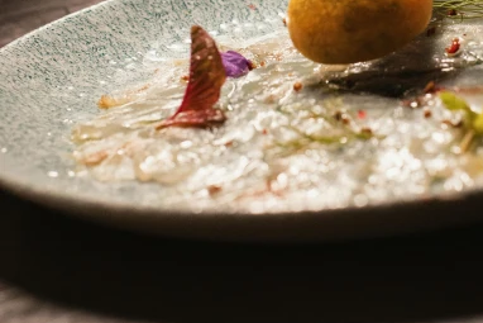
1. How much is the distance from the yellow food sphere near [358, 5] to the red petal near [201, 84], in m? Round it. Digits only.
0.06
